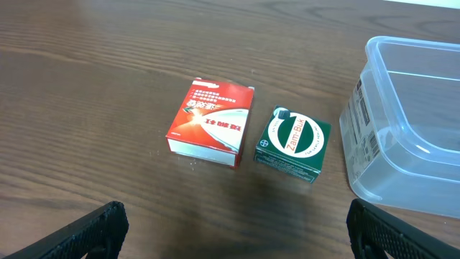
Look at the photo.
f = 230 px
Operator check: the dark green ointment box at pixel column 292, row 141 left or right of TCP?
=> Right
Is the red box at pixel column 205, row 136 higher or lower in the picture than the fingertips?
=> Higher
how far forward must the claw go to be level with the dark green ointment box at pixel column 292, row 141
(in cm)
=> ~12.8 cm
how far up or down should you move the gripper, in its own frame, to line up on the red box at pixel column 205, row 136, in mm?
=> 31 mm down
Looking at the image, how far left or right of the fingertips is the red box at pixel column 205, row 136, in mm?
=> 25 mm left
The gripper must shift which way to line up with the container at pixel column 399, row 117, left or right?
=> Right
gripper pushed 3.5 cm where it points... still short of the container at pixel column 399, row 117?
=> Yes
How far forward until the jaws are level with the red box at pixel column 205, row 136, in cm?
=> ~12.6 cm
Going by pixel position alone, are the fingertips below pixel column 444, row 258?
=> No
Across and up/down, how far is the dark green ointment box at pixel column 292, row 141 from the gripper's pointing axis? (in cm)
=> 6.0 cm right, 3.7 cm down
